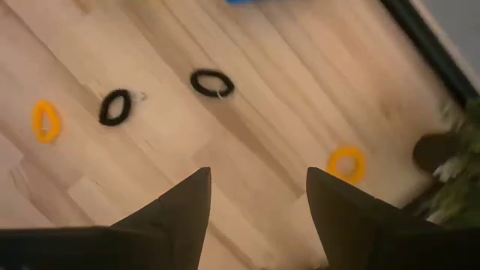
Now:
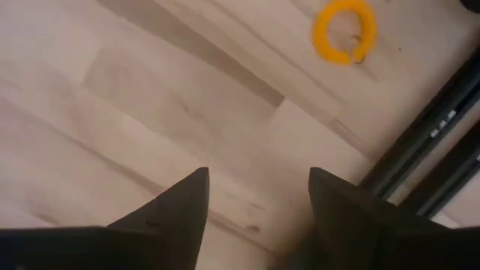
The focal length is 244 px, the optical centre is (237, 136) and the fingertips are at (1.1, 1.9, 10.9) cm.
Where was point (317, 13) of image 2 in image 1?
[333, 153]
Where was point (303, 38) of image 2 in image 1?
[322, 164]
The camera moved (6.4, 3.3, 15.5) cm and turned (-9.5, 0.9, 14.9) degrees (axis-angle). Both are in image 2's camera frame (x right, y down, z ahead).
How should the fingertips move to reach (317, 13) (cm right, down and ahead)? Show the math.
Match in image 1: (333, 153)
Lens distortion: small
Without the rotation = (333, 153) rotated by (9.5, -0.9, -14.9) degrees = (326, 88)
Disparity in y = 88 − 13 = 75 px
Pixels from centre = 88 − 136 = -48 px
Depth = (focal length × move down − pixels from centre × move ahead) ÷ disparity = (244 × 3.3 − (-48) × 15.5) ÷ 75 = (805.2 − (-744)) ÷ 75 = 1549.2 ÷ 75 = 20.7 cm
Right of the camera ≈ 6.9 cm
Down from the camera ≈ -10.6 cm
Offset = (right, down, depth) − fingertips = (6.9, -10.6, 20.7) − (1.1, 1.9, 10.9) = (5.8, -12.5, 9.8) cm
Would the fingertips close on that exact spot? no
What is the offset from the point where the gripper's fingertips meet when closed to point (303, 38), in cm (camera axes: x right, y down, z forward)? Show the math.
Match in image 1: (322, 164)
Lens distortion: small
Without the rotation = (322, 164) rotated by (9.5, -0.9, -14.9) degrees = (317, 102)
Disparity in y = 102 − 38 = 64 px
Pixels from centre = 102 − 136 = -34 px
Depth = (focal length × move down − pixels from centre × move ahead) ÷ disparity = (244 × 3.3 − (-34) × 15.5) ÷ 64 = (805.2 − (-527)) ÷ 64 = 1332.2 ÷ 64 = 20.8 cm
Right of the camera = (x − centre x) × depth ÷ focal length = (303 − 237) × 20.8 ÷ 244 = 5.6 cm
Down from the camera = (y − centre y) × depth ÷ focal length = (38 − 136) × 20.8 ÷ 244 = -8.4 cm
Offset = (right, down, depth) − fingertips = (5.6, -8.4, 20.8) − (1.1, 1.9, 10.9) = (4.5, -10.3, 9.9) cm
Would the fingertips close on that exact spot? no
